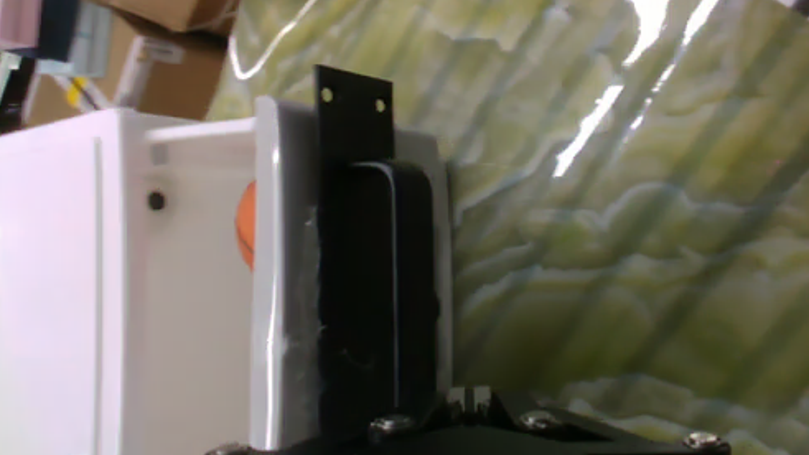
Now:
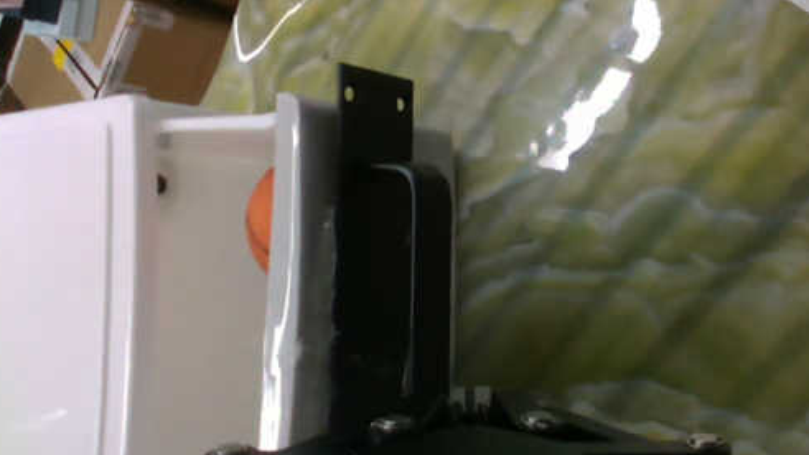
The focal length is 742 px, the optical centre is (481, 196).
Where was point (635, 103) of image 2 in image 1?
[619, 102]
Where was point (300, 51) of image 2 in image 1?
[296, 70]
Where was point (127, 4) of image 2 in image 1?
[137, 40]
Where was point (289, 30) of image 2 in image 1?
[284, 49]
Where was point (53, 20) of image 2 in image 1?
[65, 59]
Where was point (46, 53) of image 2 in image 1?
[60, 91]
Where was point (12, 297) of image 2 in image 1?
[11, 311]
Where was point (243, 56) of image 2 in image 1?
[240, 75]
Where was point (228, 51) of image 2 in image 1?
[226, 74]
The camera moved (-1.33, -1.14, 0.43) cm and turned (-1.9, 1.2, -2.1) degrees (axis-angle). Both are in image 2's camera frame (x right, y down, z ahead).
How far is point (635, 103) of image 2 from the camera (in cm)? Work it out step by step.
In image 1: (619, 102)
Lens distortion: small
Corrected for the turn = (619, 102) rotated by (1.9, -1.2, 2.1) degrees = (607, 82)
Parallax in x = 607 - 635 = -28 px
Pixels from centre = 607 - 481 = 126 px
Depth = (focal length * move right - pixels from centre * move ahead) / parallax = (742 * (-1.33) - 126 * 0.43) / (-28) = (-986.86 - 54.18) / (-28) = -1041.04 / (-28) = 37.2 cm
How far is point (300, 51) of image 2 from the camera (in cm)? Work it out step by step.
In image 1: (296, 70)
Lens distortion: small
Corrected for the turn = (296, 70) rotated by (1.9, -1.2, 2.1) degrees = (283, 37)
Parallax in x = 283 - 300 = -17 px
Pixels from centre = 283 - 481 = -198 px
Depth = (focal length * move right - pixels from centre * move ahead) / parallax = (742 * (-1.33) - (-198) * 0.43) / (-17) = (-986.86 - (-85.14)) / (-17) = -901.72 / (-17) = 53.0 cm
